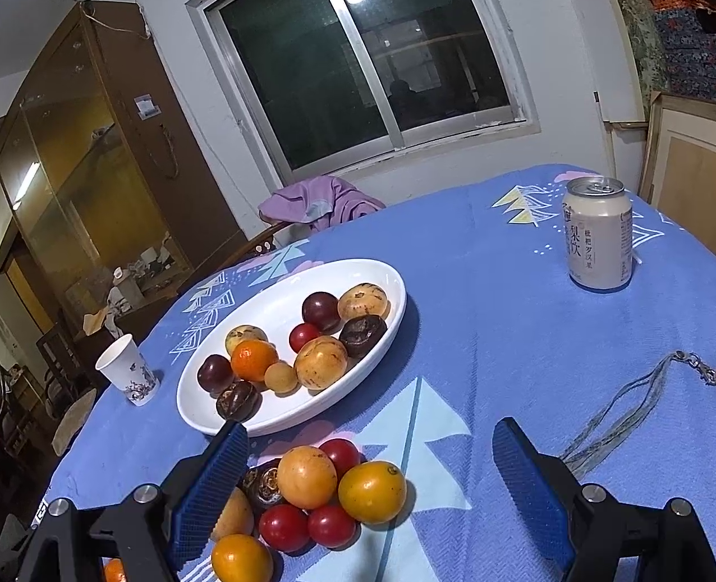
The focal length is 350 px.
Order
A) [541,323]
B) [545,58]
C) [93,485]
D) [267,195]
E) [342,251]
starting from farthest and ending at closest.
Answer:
[267,195] → [545,58] → [342,251] → [93,485] → [541,323]

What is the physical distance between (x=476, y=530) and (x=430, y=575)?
0.034 m

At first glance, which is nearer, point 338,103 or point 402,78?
point 402,78

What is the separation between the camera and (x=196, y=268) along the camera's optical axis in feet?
4.099

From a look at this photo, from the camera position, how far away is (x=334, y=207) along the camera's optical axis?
1134 millimetres

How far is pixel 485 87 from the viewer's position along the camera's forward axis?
1197 millimetres

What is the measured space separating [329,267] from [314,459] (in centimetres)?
28.1

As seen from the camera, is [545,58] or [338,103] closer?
[545,58]

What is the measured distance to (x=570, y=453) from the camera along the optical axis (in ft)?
0.501

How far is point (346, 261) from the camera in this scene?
413 mm

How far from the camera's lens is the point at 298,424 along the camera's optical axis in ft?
0.861

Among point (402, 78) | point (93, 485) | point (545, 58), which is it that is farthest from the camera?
point (402, 78)

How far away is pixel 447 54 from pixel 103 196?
159.6 centimetres

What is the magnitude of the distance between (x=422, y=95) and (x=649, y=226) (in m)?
1.240

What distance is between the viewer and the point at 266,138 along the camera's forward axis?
1.469m

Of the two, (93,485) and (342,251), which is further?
(342,251)

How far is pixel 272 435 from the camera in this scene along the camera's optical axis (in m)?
0.262

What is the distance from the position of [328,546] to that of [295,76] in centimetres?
164.2

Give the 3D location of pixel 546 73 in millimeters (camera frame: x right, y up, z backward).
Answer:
(704, 870, -994)

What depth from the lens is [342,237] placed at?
579 millimetres

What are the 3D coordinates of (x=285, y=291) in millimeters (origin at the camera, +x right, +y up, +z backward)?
(-93, 1, -439)

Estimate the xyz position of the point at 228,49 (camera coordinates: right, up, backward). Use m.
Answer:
(-0.605, 1.139, -1.238)

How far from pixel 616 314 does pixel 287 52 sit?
160.7 centimetres
